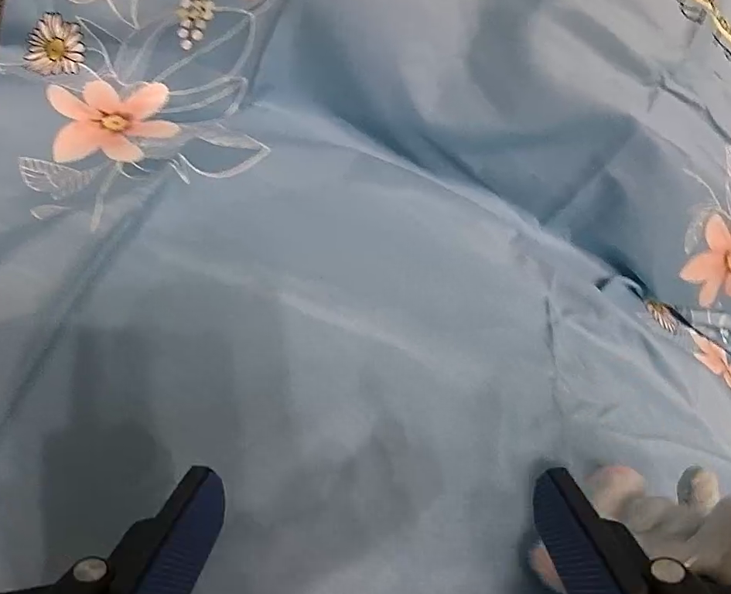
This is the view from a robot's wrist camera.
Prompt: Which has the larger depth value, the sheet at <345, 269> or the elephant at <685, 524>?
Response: The sheet

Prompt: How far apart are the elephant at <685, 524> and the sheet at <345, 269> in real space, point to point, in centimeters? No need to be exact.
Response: 21 cm

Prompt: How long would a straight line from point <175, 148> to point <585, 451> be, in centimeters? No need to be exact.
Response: 30 cm

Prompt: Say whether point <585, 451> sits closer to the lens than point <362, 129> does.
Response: Yes

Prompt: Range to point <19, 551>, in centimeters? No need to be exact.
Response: 11 cm

